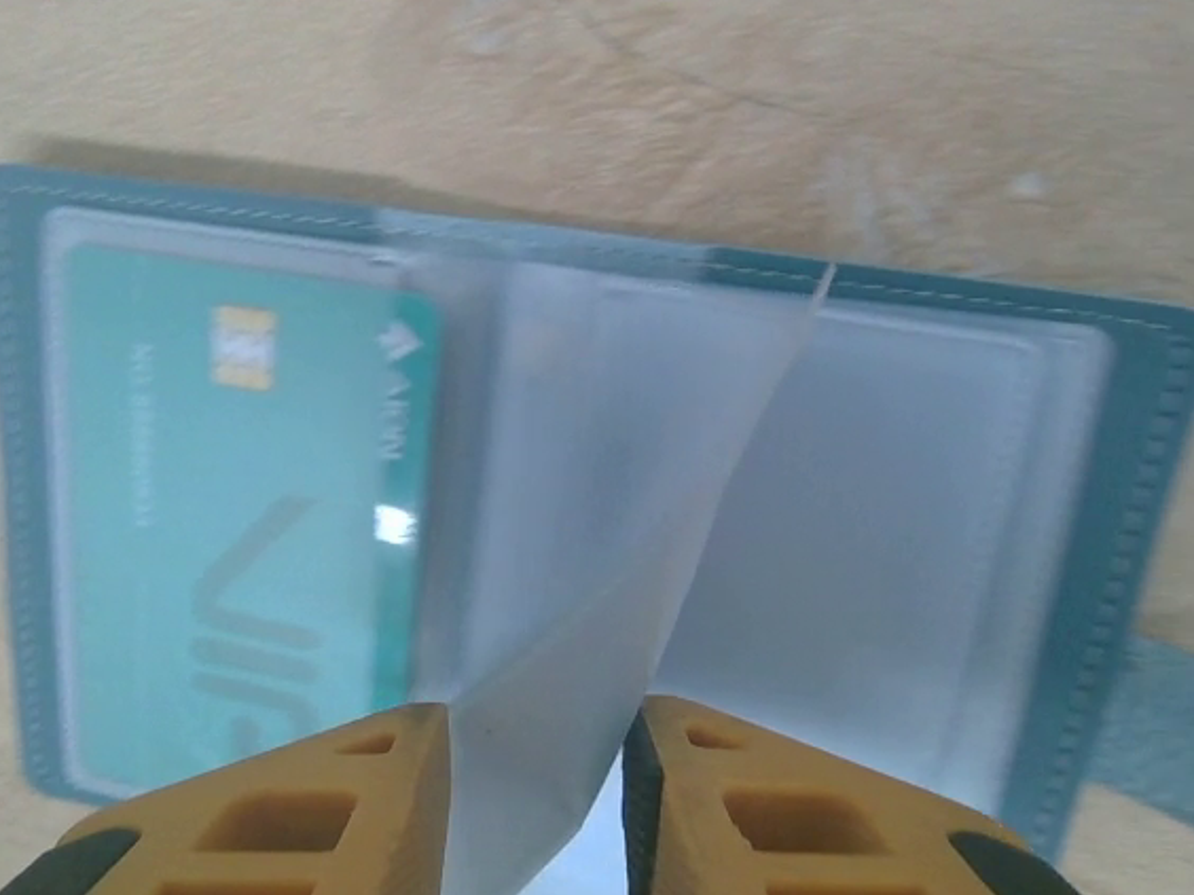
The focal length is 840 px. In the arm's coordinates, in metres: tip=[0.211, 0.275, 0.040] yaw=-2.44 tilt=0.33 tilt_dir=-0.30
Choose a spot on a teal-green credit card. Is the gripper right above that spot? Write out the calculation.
Teal-green credit card: at (206, 572)
Spot straight below the gripper: (549, 721)
Gap right in the picture ≈ -0.055 m
Gap up in the picture ≈ 0.007 m
Picture right, in the arm's axes = (cos(yaw), sin(yaw)) = (cos(-2.44), sin(-2.44)) = (-0.764, -0.645)
Picture up, in the arm's axes = (-sin(yaw), cos(yaw)) = (0.645, -0.764)
Move = gap right · picture right + gap up · picture up = -0.055 · (-0.764, -0.645) + 0.007 · (0.645, -0.764) = (0.047, 0.030) m
Goal = tip + move = (0.211, 0.275) + (0.047, 0.030) = (0.258, 0.305) m
Distance to move = √(0.047² + 0.030²) = 0.056 m
Lined up (within 0.02 m)? 0.056 ≥ 0.02, so no
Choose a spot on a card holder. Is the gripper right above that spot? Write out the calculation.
Card holder: at (1146, 523)
Spot straight below the gripper: (549, 721)
Gap right in the picture ≈ 0.069 m
Gap up in the picture ≈ 0.021 m
Picture right, in the arm's axes = (cos(yaw), sin(yaw)) = (cos(-2.44), sin(-2.44)) = (-0.764, -0.645)
Picture up, in the arm's axes = (-sin(yaw), cos(yaw)) = (0.645, -0.764)
Move = gap right · picture right + gap up · picture up = 0.069 · (-0.764, -0.645) + 0.021 · (0.645, -0.764) = (-0.039, -0.061) m
Goal = tip + move = (0.211, 0.275) + (-0.039, -0.061) = (0.172, 0.214) m
Distance to move = √((-0.039)² + (-0.061)²) = 0.072 m
Lined up (within 0.02 m)? 0.072 ≥ 0.02, so no
